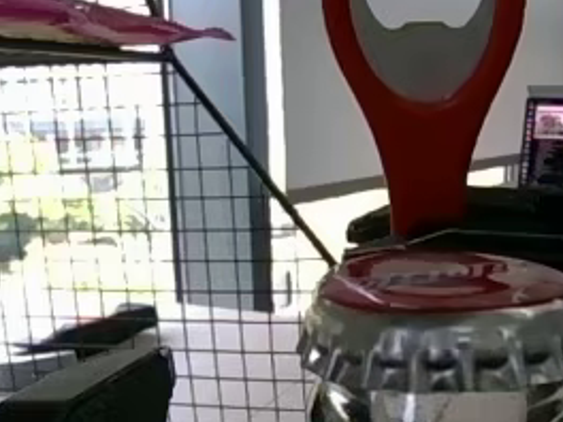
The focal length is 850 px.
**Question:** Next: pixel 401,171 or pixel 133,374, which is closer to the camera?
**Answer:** pixel 133,374

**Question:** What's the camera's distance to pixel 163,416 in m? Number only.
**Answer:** 0.095

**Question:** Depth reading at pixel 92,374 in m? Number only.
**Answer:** 0.086

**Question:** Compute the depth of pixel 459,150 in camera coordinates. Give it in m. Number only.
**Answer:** 0.167

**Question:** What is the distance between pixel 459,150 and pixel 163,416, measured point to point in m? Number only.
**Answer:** 0.094

